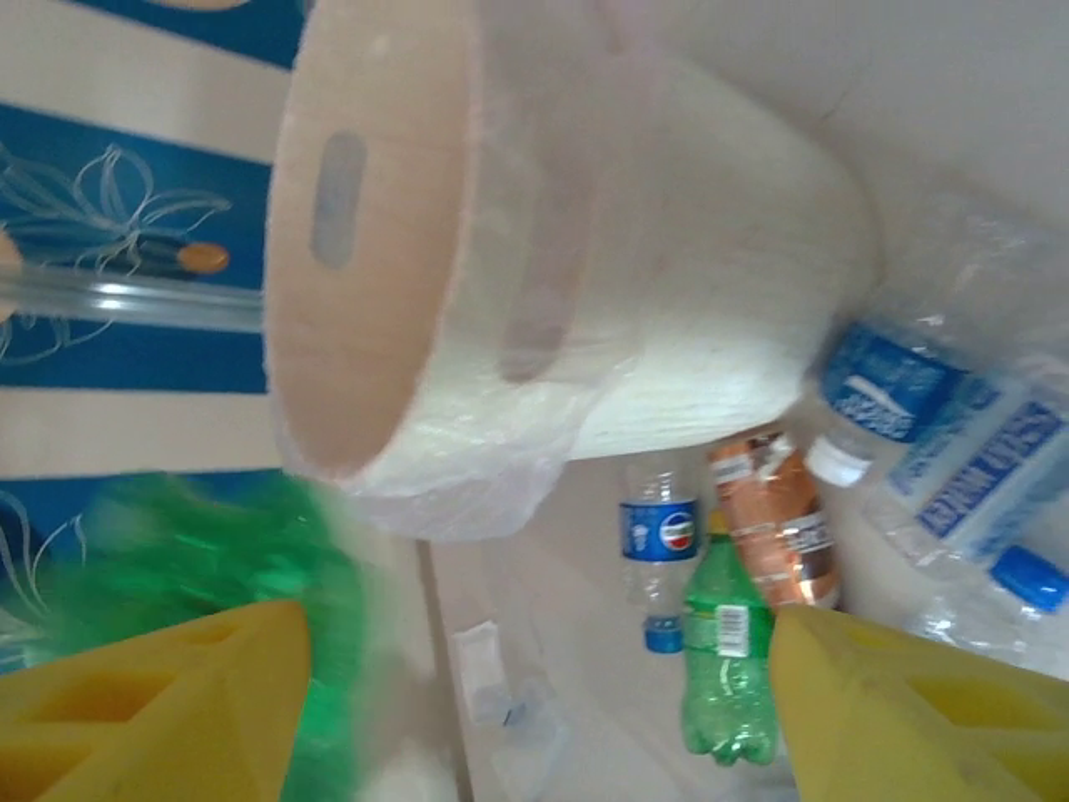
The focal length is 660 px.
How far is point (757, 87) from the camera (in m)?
0.469
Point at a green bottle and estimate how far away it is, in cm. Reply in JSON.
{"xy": [729, 709], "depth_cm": 41.2}
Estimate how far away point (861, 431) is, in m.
0.358
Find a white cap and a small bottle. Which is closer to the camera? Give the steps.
White cap: at (829, 463), depth: about 37.1 cm
Small bottle: at (658, 510), depth: about 47.1 cm
Compare the depths: 37.1 < 47.1
Closer: white cap
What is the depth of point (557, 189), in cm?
21.6
